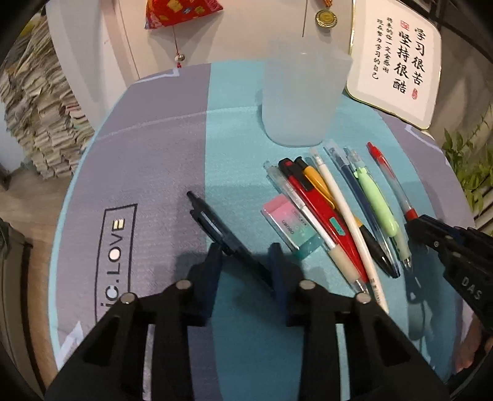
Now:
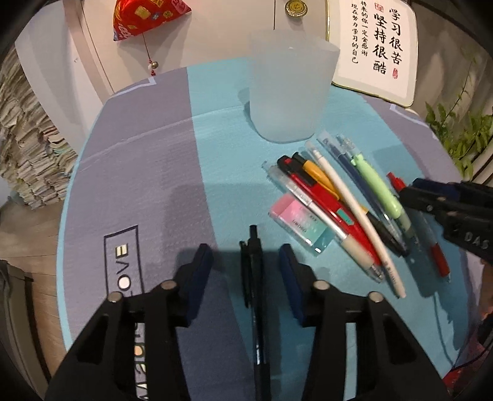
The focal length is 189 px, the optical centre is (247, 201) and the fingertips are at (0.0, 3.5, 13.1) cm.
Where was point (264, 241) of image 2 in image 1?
[252, 237]
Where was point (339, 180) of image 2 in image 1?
[338, 189]
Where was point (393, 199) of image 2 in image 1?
[391, 216]
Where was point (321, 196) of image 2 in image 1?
[316, 202]
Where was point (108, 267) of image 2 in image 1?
[103, 238]
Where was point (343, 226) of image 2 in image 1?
[334, 235]
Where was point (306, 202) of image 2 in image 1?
[299, 205]
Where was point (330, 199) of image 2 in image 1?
[325, 207]
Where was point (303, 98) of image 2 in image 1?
[311, 105]
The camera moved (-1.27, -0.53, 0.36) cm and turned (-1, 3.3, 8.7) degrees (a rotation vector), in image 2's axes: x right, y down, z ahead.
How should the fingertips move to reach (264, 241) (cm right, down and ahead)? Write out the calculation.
Same point in image 1: (252, 237)
Lens distortion: small
Corrected for the turn = (252, 237) rotated by (1, -3.3, -8.7) degrees = (246, 233)
Parallax in x = 246 − 264 = -18 px
Pixels from centre = 246 − 247 = -1 px
Depth = (focal length × move right − pixels from centre × move ahead) ÷ parallax = (189 × (-1.27) − (-1) × 0.36) ÷ (-18) = (-240.03 − (-0.36)) ÷ (-18) = -239.67 ÷ (-18) = 13.3 cm
Right of the camera = (x − centre x) × depth ÷ focal length = (264 − 247) × 13.3 ÷ 189 = 1.2 cm
Down from the camera = (y − centre y) × depth ÷ focal length = (241 − 201) × 13.3 ÷ 189 = 2.8 cm
Offset = (right, down, depth) − fingertips = (1.2, 2.8, 13.3) − (0.0, 3.5, 13.1) = (1.2, -0.7, 0.2) cm
Between the fingers? yes
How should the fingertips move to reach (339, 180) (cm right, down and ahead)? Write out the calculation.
Same point in image 1: (338, 189)
Lens distortion: too large to triangulate
Depth by eye ≈ 13.6 cm
Right of the camera ≈ 7.2 cm
Down from the camera ≈ -1.6 cm
Offset = (right, down, depth) − fingertips = (7.2, -1.6, 13.6) − (0.0, 3.5, 13.1) = (7.2, -5.1, 0.5) cm
Between the fingers? no
